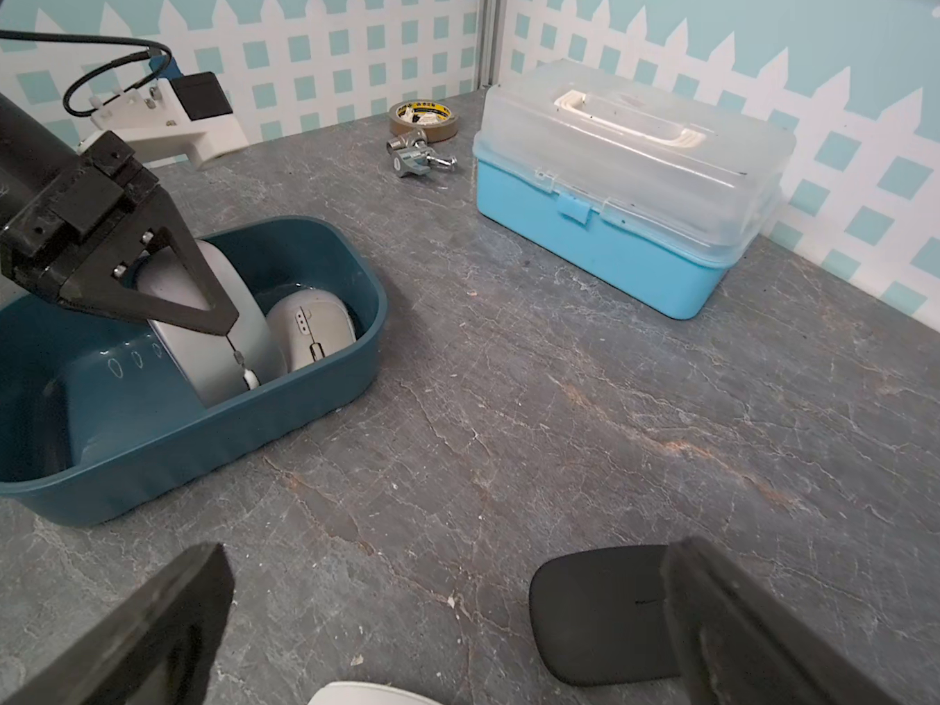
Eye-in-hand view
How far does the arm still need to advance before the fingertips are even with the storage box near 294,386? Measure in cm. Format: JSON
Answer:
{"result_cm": 17.0}
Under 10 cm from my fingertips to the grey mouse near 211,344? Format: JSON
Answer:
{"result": false}
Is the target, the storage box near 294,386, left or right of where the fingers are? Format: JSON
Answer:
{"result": "left"}
